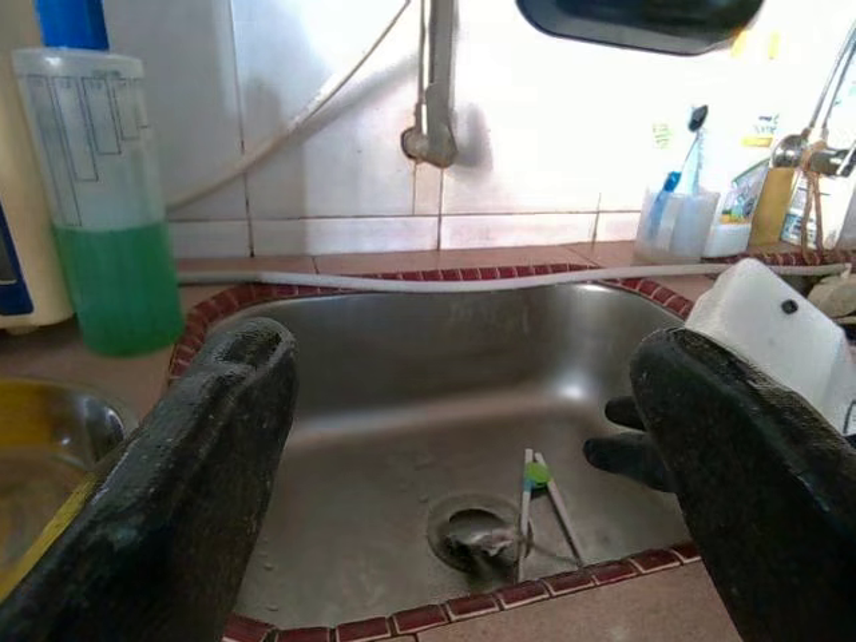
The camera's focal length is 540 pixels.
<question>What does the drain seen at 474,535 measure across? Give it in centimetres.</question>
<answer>7.2 centimeters</answer>
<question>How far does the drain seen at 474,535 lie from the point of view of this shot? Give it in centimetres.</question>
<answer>42.2 centimeters</answer>
